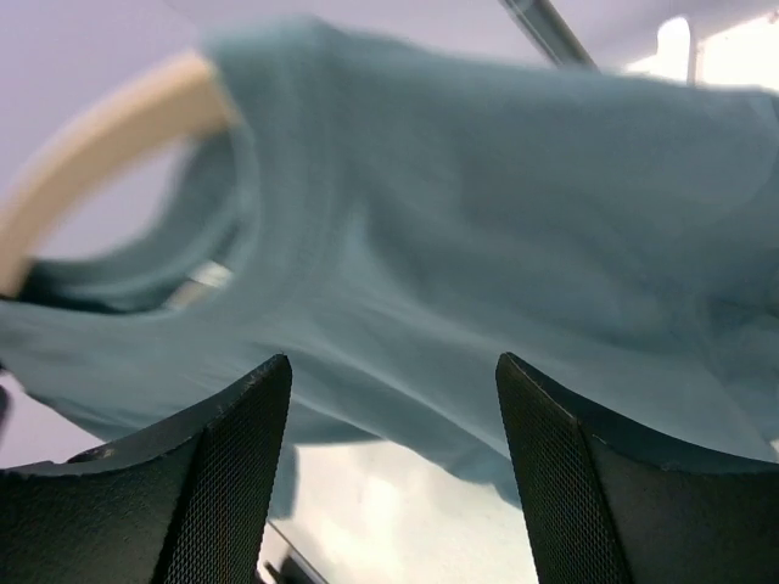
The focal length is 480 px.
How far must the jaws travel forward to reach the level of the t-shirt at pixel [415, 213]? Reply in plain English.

Approximately 6.8 centimeters.

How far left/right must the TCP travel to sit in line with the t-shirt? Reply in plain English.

My estimate is 0.8 centimeters to the right.

